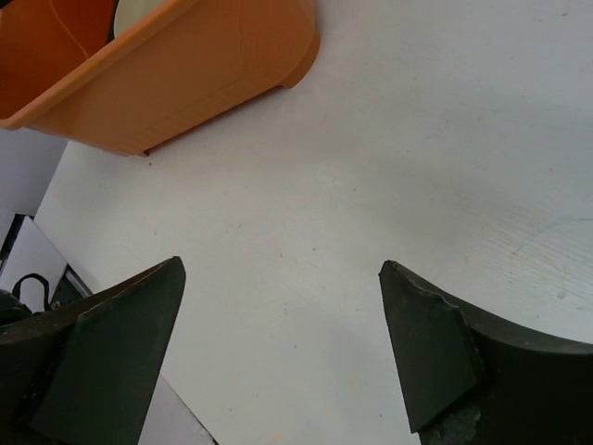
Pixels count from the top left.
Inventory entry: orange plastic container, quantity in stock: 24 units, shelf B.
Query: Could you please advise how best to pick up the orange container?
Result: Grip its rim, keeping it level.
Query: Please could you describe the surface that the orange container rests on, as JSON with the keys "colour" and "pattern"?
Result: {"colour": "white", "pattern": "plain"}
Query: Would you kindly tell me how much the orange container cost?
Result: Can't tell from the photo.
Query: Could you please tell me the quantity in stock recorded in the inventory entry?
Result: The recorded quantity in stock is 24 units.
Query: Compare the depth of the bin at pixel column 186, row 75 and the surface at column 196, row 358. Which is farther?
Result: surface at column 196, row 358
